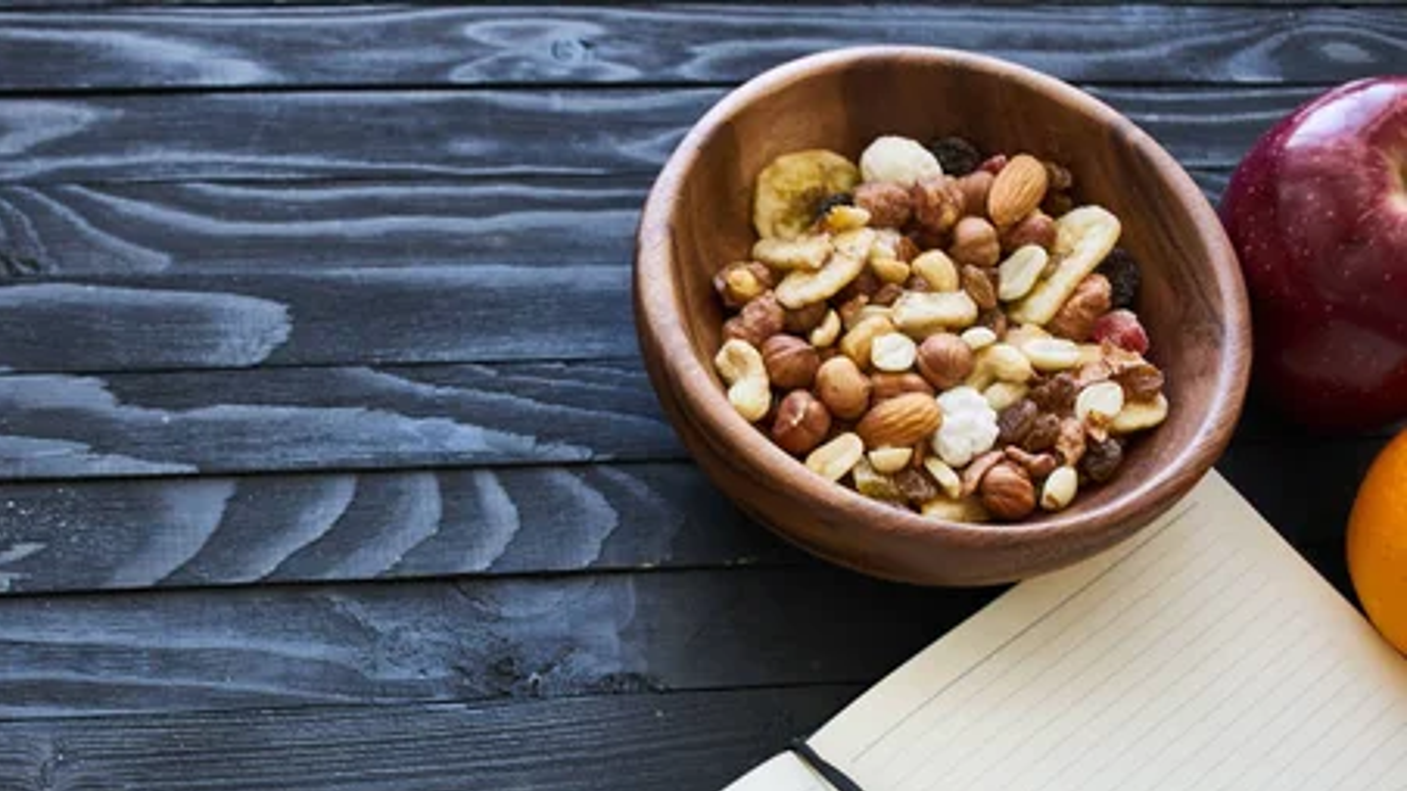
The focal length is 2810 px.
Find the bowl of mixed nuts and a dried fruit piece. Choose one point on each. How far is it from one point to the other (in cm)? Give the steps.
Bowl of mixed nuts: at (941, 316), depth ≈ 63.3 cm
Dried fruit piece: at (1072, 263), depth ≈ 64.2 cm
Gap across the image ≈ 3.4 cm
Depth gap = 64.2 − 63.3 = 0.9 cm
Straight-line distance = √(gap across the image² + depth gap²) = √(3.4² + 0.9²) = 3.5 cm
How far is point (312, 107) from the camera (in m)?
0.698
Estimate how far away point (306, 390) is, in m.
0.660
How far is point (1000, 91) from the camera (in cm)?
65.0
